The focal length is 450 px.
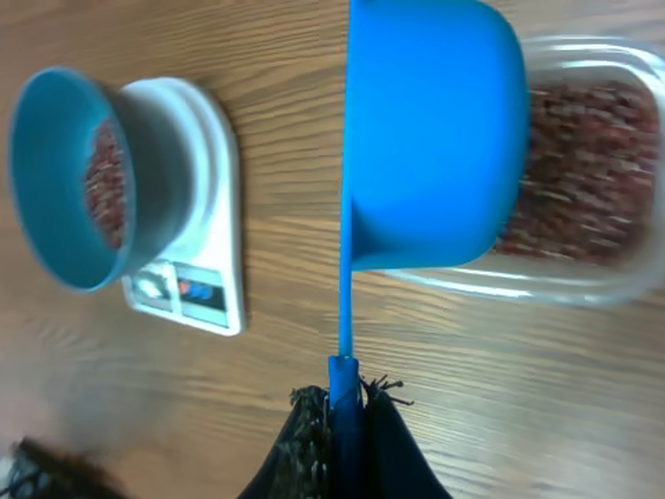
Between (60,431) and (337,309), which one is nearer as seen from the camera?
(337,309)

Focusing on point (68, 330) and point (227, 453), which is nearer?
point (227, 453)

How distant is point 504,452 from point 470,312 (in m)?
0.101

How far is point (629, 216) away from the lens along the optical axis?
0.672ft

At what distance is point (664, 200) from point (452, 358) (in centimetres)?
16.8

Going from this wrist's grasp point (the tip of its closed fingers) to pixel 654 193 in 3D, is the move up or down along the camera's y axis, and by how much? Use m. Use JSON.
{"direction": "up", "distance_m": 0.060}

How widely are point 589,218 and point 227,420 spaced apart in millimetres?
381

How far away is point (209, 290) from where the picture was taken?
409mm

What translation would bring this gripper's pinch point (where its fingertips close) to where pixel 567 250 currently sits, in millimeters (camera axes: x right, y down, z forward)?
(117, -34, 132)

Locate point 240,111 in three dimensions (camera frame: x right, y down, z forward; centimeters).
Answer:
(-7.7, -11.6, 38.2)

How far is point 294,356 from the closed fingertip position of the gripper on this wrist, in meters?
0.307

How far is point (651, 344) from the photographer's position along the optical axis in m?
0.245

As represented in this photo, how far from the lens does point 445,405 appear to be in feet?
1.057

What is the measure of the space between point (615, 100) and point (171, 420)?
1.666 ft

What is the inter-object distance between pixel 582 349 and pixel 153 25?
1.465ft

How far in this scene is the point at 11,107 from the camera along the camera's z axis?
0.584 m

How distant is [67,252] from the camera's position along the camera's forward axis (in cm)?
40.6

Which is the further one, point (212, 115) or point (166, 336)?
point (166, 336)

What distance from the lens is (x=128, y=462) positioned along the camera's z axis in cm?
57.0

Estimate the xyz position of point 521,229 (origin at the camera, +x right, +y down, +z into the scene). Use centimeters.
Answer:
(10.7, -1.1, 24.6)

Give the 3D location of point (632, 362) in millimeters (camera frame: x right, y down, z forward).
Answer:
(176, 66, 252)

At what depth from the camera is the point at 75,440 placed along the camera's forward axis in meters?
0.637

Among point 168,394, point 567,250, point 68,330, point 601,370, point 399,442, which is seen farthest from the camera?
point 68,330

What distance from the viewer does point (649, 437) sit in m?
0.253

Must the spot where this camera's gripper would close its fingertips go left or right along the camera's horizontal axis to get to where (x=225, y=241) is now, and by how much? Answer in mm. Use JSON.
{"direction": "left", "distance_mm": 95}

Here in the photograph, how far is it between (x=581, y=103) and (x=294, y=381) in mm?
307

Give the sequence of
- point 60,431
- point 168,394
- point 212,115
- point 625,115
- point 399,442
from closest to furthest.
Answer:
1. point 399,442
2. point 625,115
3. point 212,115
4. point 168,394
5. point 60,431
